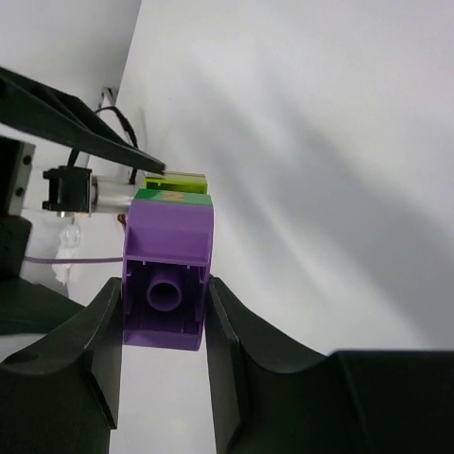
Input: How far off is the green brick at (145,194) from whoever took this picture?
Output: About 15.5 centimeters.
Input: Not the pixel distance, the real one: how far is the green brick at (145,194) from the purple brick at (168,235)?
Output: About 2.9 centimeters.
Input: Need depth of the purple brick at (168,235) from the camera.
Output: About 13.5 centimeters.
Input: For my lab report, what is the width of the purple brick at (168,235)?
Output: About 3.2 centimeters.
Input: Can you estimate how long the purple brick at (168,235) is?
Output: About 5.6 centimeters.
